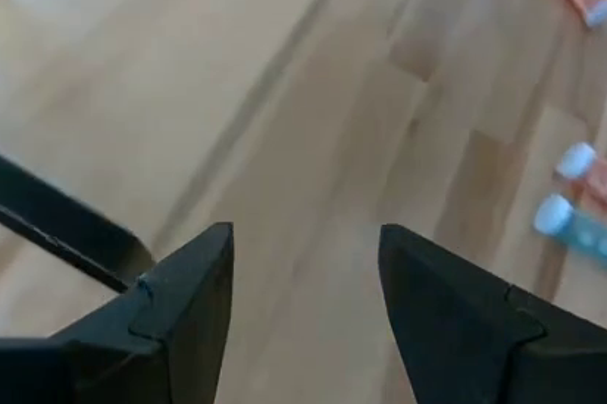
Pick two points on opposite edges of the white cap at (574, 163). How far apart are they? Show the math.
Physical span ≈ 2.7 cm
Opposite edges: (565, 177), (588, 145)
Span in the image = √((588 - 565)² + (177 - 145)²) = 39 px
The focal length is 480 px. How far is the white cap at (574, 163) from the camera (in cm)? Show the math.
Depth = focal length × physical span / span in the image = 480 × 2.7 / 39 = 33.2 cm
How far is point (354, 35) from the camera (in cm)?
37.6
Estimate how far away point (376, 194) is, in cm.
32.3
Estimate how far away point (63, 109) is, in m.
0.169
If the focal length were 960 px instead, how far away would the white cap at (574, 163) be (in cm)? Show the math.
Depth = focal length × physical span / span in the image = 960 × 2.7 / 39 = 66.5 cm
